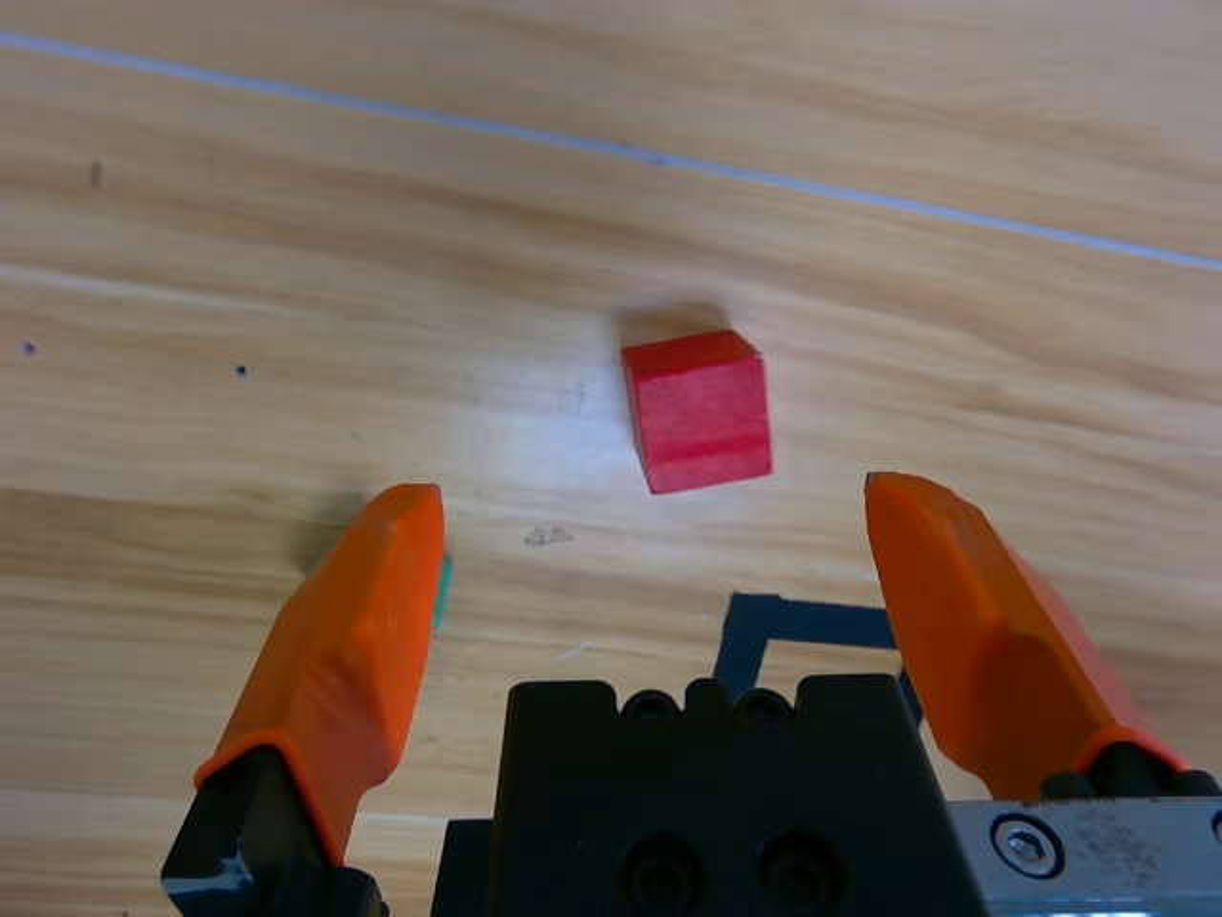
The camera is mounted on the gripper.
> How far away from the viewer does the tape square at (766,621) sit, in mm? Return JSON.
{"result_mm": 309}
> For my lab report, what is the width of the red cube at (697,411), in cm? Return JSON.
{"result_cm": 4.2}
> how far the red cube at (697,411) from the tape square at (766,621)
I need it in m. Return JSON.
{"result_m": 0.117}
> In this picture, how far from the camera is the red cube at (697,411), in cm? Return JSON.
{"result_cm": 23.3}
